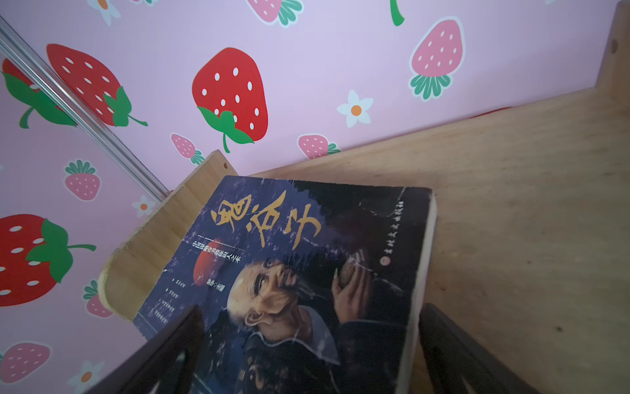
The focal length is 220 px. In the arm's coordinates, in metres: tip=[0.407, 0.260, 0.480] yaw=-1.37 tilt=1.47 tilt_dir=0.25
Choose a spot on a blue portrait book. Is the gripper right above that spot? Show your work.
Blue portrait book: at (306, 252)
Spot straight below the gripper: (337, 351)
Offset right in the image ≈ -0.016 m
Offset up in the image ≈ 0.062 m
Image right, in the arm's axes = (cos(yaw), sin(yaw)) = (cos(-1.37), sin(-1.37)) = (0.199, -0.980)
Image up, in the arm's axes = (-sin(yaw), cos(yaw)) = (0.980, 0.199)
Move = offset right · image right + offset up · image up = -0.016 · (0.199, -0.980) + 0.062 · (0.980, 0.199) = (0.058, 0.028) m
Goal = tip + move = (0.407, 0.260) + (0.058, 0.028) = (0.465, 0.288) m
Distance to move = √(0.058² + 0.028²) = 0.064 m
Lined up (within 0.02 m)? 0.064 ≥ 0.02, so no
